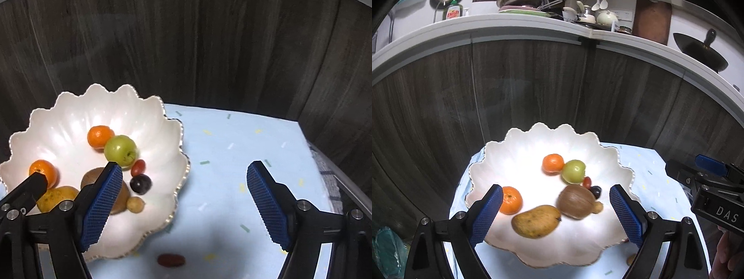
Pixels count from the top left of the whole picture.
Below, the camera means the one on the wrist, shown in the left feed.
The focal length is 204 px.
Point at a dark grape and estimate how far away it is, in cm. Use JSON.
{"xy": [140, 183], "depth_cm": 24.7}
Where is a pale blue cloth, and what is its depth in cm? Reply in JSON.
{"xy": [247, 146], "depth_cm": 32.7}
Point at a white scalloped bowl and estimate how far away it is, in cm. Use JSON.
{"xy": [102, 93], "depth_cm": 33.4}
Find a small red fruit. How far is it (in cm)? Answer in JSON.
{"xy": [139, 167], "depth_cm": 27.6}
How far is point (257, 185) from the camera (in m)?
0.10
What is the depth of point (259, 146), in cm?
32.5
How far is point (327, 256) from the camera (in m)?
0.17
